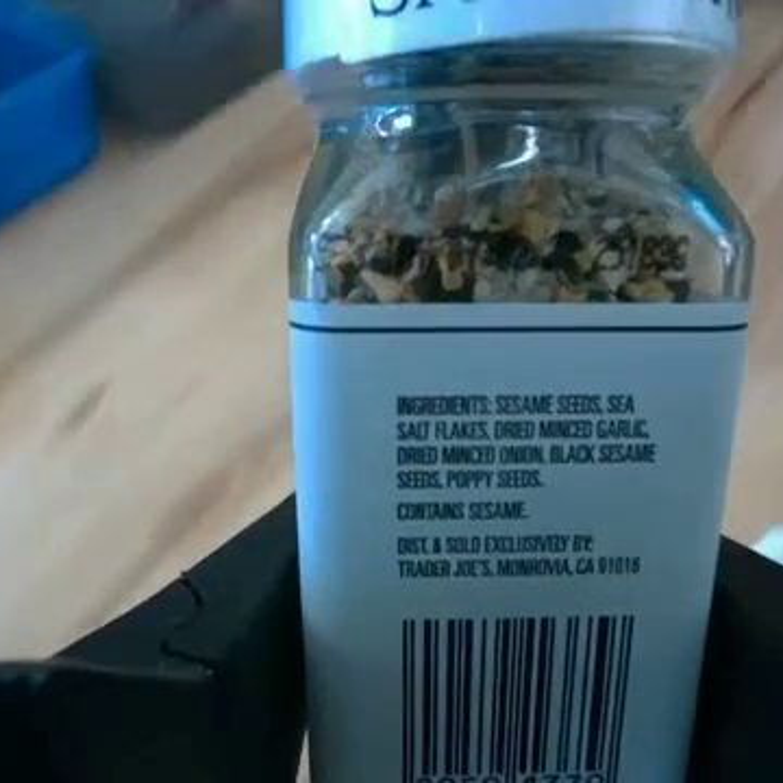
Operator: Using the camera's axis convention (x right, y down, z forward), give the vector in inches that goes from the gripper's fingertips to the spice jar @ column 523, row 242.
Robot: 0.0, -1.3, -2.0
